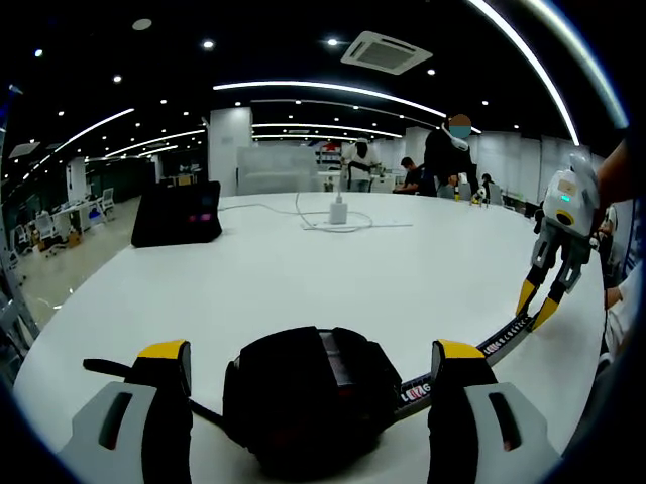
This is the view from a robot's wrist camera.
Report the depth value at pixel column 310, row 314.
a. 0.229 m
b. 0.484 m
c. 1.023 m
a. 0.229 m
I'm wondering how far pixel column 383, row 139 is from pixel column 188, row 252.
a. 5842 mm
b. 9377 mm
a. 5842 mm
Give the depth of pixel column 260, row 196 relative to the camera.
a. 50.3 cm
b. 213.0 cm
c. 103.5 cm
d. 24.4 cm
c. 103.5 cm
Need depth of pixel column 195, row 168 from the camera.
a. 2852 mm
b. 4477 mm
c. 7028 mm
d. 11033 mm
b. 4477 mm
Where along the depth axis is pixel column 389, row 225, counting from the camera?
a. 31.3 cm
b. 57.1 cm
b. 57.1 cm
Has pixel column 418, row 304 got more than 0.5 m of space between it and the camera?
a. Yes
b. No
b. No
